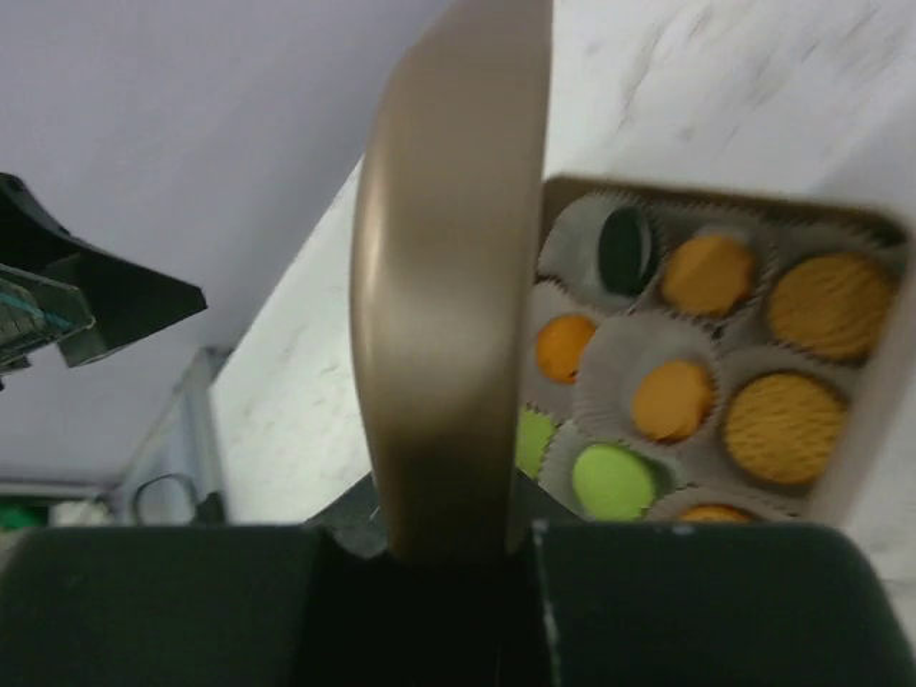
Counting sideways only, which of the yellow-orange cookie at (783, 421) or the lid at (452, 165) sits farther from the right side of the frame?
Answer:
the lid
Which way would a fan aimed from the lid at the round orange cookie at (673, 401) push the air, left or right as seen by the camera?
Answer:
right
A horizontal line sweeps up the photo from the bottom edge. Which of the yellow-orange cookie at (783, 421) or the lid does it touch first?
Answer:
the yellow-orange cookie
